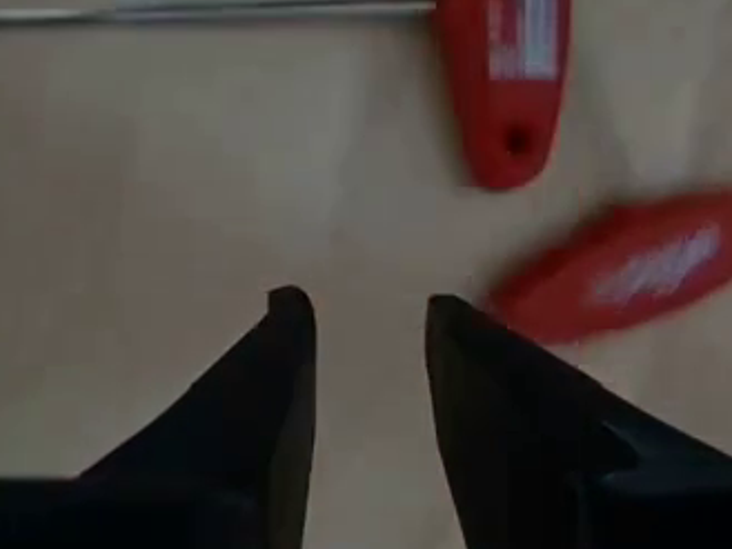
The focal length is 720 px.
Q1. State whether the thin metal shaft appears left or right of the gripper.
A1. Right.

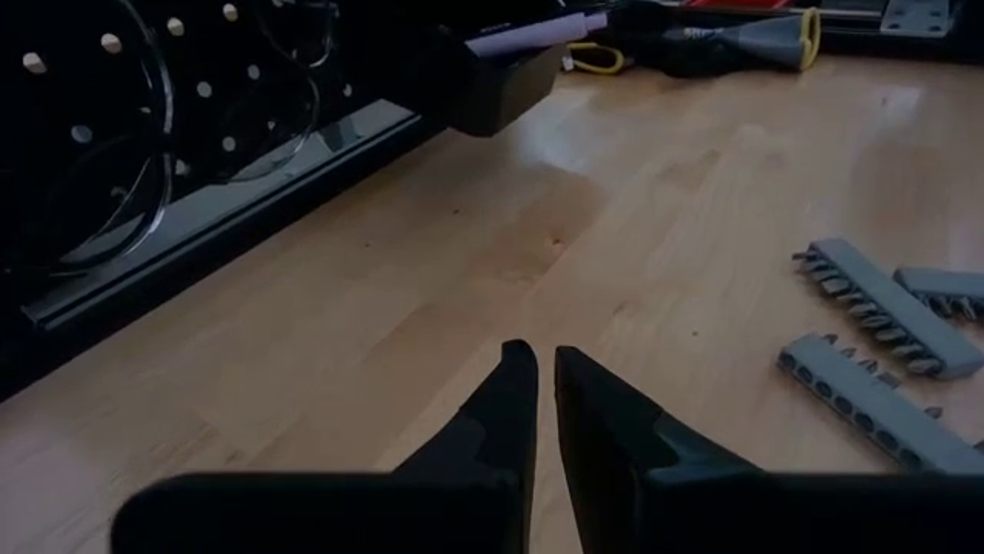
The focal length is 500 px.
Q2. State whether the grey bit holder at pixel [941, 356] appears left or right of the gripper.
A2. Right.

